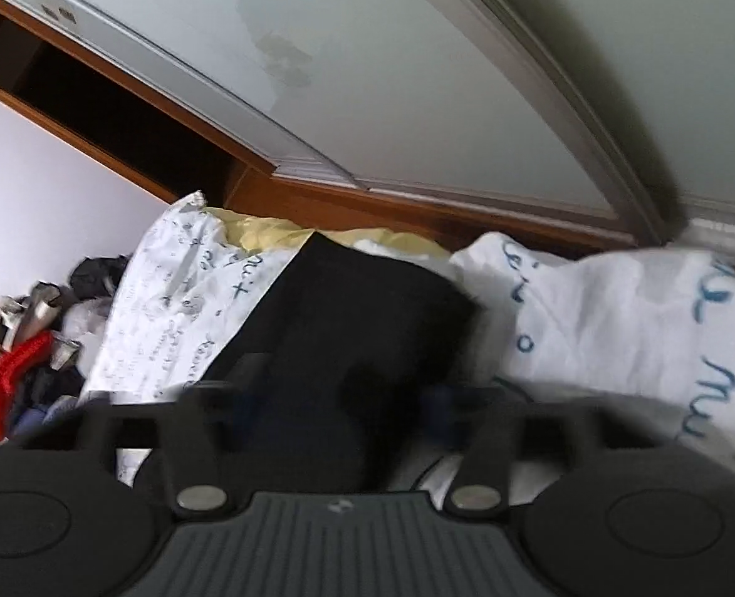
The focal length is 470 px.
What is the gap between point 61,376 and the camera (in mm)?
1946

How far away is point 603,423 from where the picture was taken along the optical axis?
0.072 m

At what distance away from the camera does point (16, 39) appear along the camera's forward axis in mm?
1932

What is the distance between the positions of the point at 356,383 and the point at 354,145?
32.21 inches

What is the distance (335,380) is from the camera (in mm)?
146

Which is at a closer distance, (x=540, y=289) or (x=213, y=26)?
(x=540, y=289)

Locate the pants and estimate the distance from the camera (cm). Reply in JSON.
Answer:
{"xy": [354, 316], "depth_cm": 15.5}

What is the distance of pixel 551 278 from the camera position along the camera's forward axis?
0.418ft

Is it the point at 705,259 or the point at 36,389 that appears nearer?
the point at 705,259

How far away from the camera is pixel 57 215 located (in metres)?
2.276

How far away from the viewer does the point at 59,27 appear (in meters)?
1.153

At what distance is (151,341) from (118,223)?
2.487 m

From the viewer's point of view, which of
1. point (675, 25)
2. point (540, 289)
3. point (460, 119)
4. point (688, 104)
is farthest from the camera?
point (460, 119)

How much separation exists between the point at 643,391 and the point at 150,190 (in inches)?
113.80

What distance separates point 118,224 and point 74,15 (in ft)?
5.655

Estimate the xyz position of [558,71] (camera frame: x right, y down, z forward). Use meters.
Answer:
(0.169, -0.192, 0.344)

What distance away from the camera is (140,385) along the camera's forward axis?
40.2 centimetres

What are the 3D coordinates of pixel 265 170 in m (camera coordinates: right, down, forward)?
(-0.413, -0.521, 1.809)
